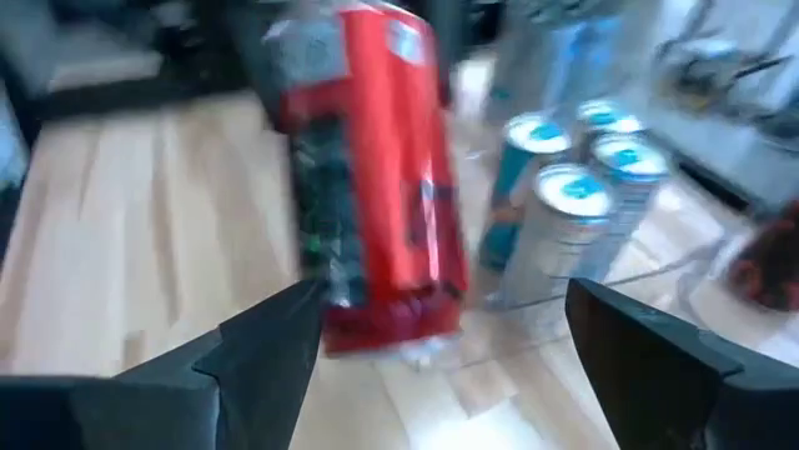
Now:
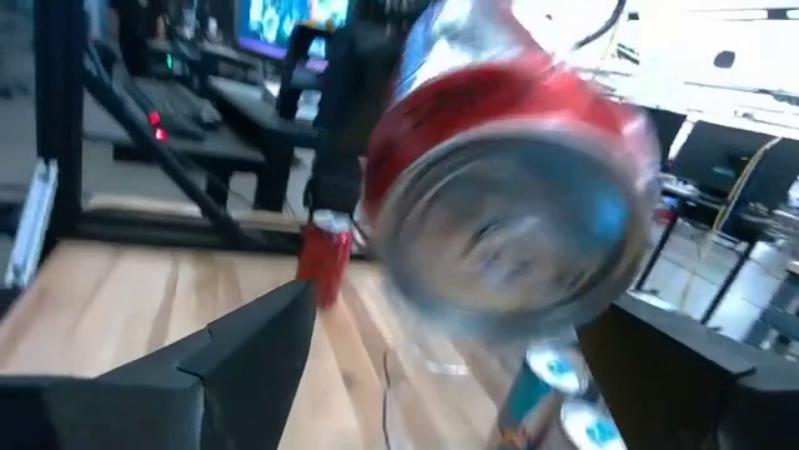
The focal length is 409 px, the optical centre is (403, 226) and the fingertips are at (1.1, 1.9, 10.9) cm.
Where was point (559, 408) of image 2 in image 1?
[538, 174]
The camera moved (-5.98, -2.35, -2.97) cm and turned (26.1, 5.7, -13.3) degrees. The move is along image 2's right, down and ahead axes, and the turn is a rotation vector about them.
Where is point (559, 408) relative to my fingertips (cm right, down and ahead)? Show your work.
In image 1: (538, 174)
Lens distortion: small
With the camera's turn undone = (538, 174) rotated by (-26.1, -5.7, 13.3) degrees = (487, 393)
Disparity in x = 487 − 559 = -72 px
Pixels from centre = 487 − 403 = 84 px
Depth = (focal length × move right − pixels from centre × move ahead) ÷ disparity = (409 × (-5.98) − 84 × (-2.97)) ÷ (-72) = (-2445.82 − (-249.48)) ÷ (-72) = -2196.34 ÷ (-72) = 30.5 cm
Right of the camera ≈ 11.8 cm
Down from the camera ≈ 13.7 cm
Offset = (right, down, depth) − fingertips = (11.8, 13.7, 30.5) − (1.1, 1.9, 10.9) = (10.7, 11.8, 19.6) cm
Is that point where the fingertips would close? no
